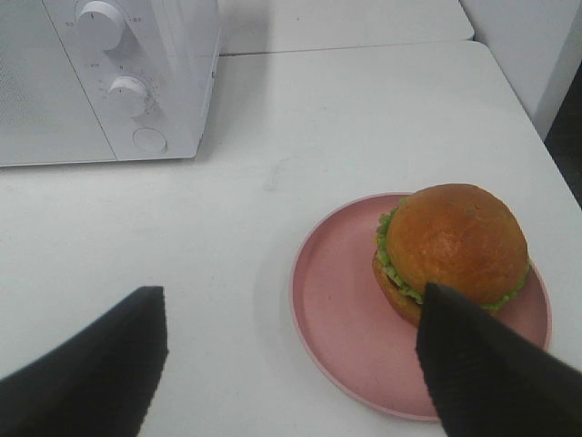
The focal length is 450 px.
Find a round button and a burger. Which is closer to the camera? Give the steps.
Round button: at (150, 140), depth ~ 50.3 cm
Burger: at (451, 234), depth ~ 32.3 cm
Depths: 32.3 < 50.3
Closer: burger
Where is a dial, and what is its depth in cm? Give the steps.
Position in the image: (128, 95)
Opposite edges: (116, 109), (142, 83)
Size in pixels = sqrt((142 - 116)**2 + (109 - 83)**2) = 37 px
True size ~ 3.7 cm
Distance from the camera = focal length * true size / size in pixels = 450 * 3.7 / 37 = 45.0 cm
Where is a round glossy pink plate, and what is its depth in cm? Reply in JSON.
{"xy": [360, 343], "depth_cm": 38.1}
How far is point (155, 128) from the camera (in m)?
0.492
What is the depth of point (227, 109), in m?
0.607
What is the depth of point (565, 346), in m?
0.372
